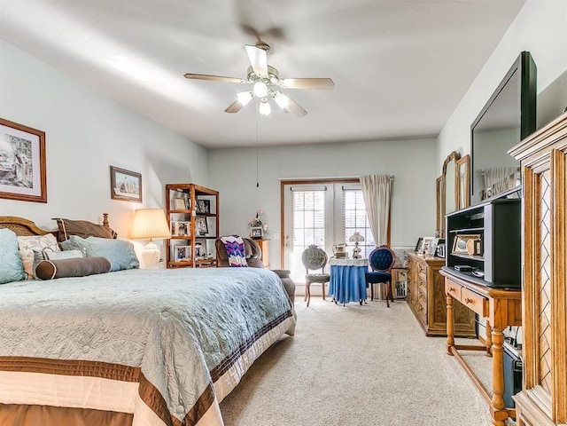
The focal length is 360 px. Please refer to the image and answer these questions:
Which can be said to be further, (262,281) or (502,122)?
(262,281)

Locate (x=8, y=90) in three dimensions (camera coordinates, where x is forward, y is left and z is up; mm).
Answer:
(2875, 2204, 976)

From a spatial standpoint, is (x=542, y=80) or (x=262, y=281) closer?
(x=542, y=80)

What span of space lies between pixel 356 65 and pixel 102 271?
2.79 meters

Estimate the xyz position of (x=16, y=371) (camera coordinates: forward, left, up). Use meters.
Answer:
(1.62, 1.20, -0.71)

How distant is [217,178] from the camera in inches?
264

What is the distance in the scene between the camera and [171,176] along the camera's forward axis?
5.36 m

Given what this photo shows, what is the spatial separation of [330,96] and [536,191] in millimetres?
2831

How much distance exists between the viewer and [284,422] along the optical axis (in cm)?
205

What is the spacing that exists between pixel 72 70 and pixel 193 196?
229cm

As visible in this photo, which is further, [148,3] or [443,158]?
[443,158]

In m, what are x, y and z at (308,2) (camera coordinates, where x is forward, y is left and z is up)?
(2.30, -0.16, 1.35)

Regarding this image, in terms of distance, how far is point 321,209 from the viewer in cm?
636

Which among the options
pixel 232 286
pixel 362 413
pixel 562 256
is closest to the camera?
pixel 562 256

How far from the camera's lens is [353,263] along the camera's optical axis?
17.3ft

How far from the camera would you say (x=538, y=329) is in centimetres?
145

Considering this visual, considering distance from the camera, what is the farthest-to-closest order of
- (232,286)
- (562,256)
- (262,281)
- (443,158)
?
1. (443,158)
2. (262,281)
3. (232,286)
4. (562,256)

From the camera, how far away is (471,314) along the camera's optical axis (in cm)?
376

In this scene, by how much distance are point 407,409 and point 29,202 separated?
3288 mm

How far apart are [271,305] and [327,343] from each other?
0.85 m

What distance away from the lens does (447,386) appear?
2.54 meters

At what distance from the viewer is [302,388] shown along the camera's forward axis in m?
2.51

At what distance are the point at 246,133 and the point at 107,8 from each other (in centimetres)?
330
